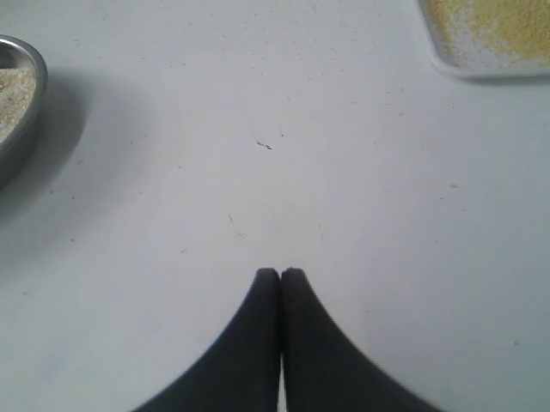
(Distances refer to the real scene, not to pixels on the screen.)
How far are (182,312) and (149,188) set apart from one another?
0.10 metres

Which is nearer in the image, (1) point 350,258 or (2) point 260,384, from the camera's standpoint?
(2) point 260,384

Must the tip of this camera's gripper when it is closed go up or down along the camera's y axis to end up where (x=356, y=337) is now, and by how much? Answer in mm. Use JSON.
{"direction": "down", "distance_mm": 47}

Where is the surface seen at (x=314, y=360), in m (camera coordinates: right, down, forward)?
(0.007, 0.030, 0.074)

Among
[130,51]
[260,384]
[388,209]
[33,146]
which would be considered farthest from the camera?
[130,51]

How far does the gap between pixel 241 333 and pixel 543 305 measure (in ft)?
0.67

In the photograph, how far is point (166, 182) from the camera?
0.996 feet

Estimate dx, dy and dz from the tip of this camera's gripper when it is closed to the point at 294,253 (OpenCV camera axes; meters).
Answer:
(0.011, 0.009, 0.136)

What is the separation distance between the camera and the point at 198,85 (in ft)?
1.24

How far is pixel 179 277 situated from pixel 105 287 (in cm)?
4.4

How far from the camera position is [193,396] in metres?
0.06

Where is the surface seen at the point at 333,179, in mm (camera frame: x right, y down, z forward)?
(41, -5, 291)

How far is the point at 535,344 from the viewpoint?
211mm

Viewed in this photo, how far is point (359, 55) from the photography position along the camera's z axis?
1.257 feet

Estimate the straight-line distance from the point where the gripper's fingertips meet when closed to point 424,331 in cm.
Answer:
13.3

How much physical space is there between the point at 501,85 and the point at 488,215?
0.13 meters

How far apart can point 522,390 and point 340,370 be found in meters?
0.18

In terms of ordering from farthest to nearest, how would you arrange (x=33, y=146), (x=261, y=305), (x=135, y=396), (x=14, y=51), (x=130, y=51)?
(x=130, y=51)
(x=14, y=51)
(x=33, y=146)
(x=135, y=396)
(x=261, y=305)

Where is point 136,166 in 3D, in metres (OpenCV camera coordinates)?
(-0.103, -0.015, 0.317)

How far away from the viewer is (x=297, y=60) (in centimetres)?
38.7

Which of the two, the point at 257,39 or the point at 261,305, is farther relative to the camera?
the point at 257,39

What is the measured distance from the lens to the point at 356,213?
0.888 ft

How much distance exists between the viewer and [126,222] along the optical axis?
0.929 ft

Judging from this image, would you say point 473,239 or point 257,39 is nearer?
point 473,239

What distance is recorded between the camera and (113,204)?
0.966 ft

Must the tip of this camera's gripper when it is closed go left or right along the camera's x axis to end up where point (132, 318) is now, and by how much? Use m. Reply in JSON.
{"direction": "left", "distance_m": 0.081}

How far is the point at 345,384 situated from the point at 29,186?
1.028 feet
